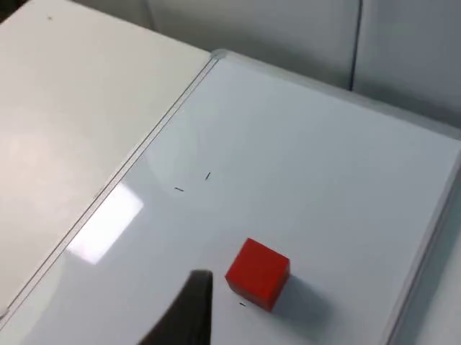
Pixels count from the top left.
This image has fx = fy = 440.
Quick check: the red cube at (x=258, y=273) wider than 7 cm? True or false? false
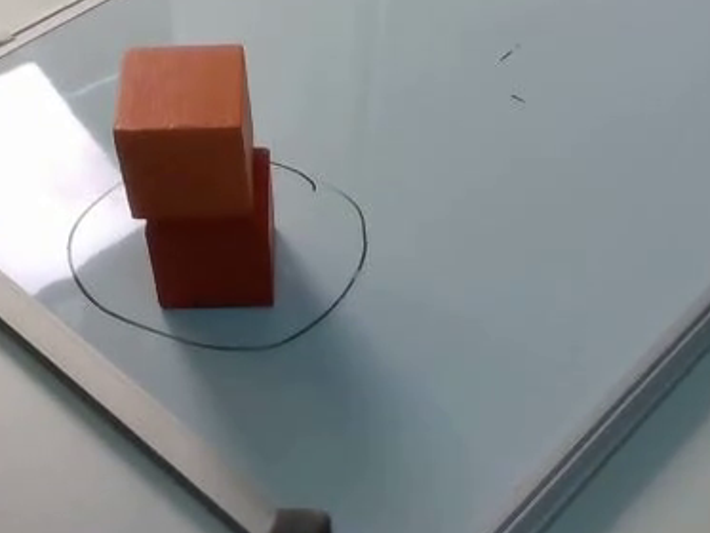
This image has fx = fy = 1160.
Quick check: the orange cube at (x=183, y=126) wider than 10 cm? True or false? false
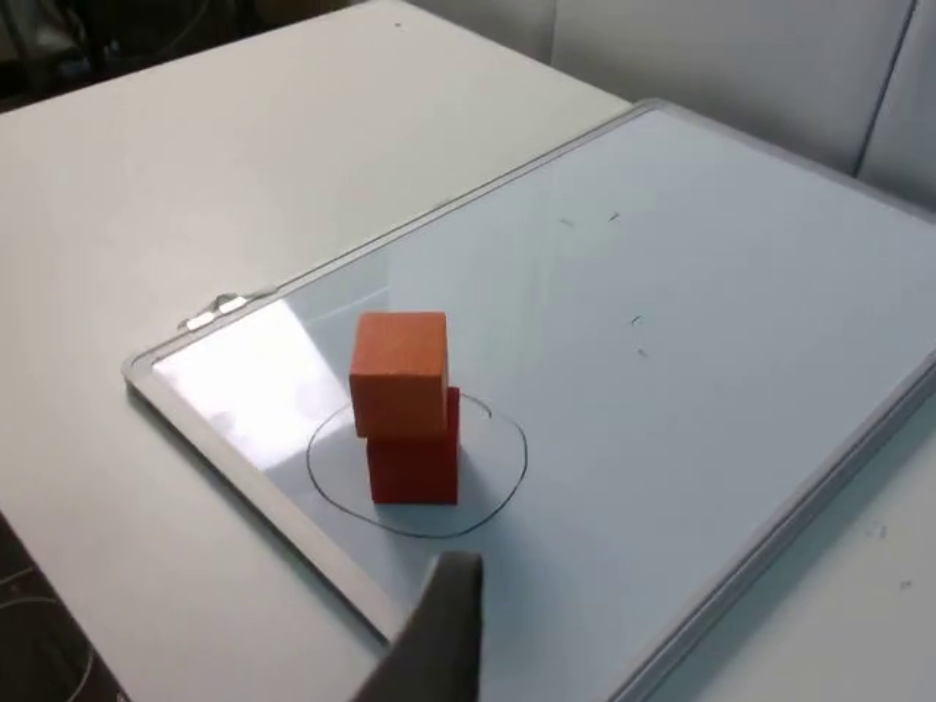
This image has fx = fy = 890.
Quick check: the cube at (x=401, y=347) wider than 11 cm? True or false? false
